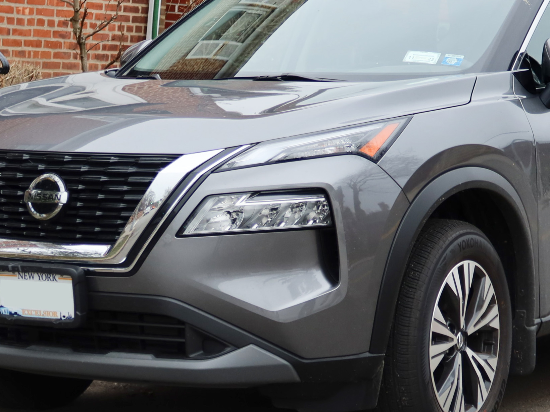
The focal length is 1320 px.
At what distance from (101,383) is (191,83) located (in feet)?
5.13

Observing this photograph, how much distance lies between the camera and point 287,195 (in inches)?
160

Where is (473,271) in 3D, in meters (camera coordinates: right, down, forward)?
(0.70, 0.23, 4.60)

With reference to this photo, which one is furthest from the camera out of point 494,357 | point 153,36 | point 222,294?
point 153,36

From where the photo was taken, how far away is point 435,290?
4.39 meters

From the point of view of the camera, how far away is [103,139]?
423cm

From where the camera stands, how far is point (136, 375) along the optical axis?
4151mm

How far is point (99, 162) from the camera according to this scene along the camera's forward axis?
418 centimetres

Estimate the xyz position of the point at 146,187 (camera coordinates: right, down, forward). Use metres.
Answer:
(-0.40, -0.06, 4.10)

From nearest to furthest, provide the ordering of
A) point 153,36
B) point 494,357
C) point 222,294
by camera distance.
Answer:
point 222,294, point 494,357, point 153,36

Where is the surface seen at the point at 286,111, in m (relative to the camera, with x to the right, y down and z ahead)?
(0.04, -0.31, 4.31)

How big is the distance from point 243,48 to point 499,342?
1.64 meters

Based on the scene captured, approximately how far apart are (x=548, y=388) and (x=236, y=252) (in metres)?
2.35

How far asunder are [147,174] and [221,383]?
69 centimetres

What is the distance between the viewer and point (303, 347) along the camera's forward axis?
4104mm

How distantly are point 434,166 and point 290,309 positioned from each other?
0.76 meters

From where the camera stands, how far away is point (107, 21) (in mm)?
12594

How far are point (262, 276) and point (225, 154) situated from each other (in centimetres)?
39

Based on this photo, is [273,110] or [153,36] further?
[153,36]

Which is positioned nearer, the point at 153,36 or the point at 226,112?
the point at 226,112

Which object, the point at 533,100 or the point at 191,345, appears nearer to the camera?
the point at 191,345

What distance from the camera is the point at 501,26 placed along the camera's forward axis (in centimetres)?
508

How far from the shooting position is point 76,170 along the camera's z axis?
4.22 metres
